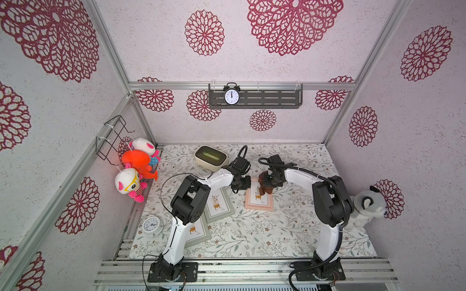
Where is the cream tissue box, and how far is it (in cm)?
(206, 158), 107.9 cm
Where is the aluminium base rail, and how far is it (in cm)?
(371, 271), 77.1 cm
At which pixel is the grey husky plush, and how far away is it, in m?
(371, 204), 0.739 m
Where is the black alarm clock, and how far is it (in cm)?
(231, 91), 90.7 cm
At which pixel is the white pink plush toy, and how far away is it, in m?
(143, 144), 0.958 m
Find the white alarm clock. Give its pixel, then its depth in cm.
(153, 225), 84.7 cm
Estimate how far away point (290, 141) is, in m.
1.273
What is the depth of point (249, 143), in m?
1.261
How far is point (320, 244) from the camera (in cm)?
64.3
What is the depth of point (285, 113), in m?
1.114
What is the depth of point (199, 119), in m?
1.132
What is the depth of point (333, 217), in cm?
52.8
